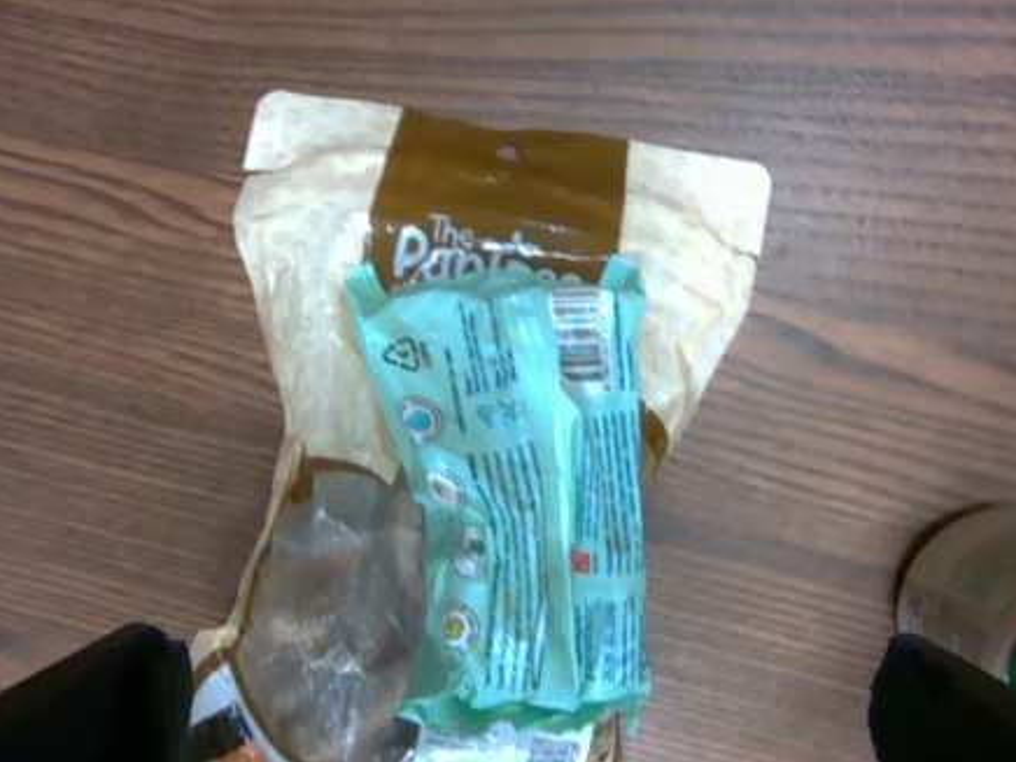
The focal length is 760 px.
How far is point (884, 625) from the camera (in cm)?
23.9
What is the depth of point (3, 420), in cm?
24.7
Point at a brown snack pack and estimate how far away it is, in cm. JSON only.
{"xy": [399, 189], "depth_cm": 21.0}
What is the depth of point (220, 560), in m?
0.248
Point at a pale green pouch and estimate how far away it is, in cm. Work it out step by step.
Location: (502, 357)
Opposite edges: (495, 271), (512, 720)
Apparent span = sqrt((512 - 495)^2 + (720 - 271)^2) = 449 px
Physical span: about 11.4 cm
Depth = focal length * physical span / apparent span = 760 * 11.4 / 449 = 19.3 cm
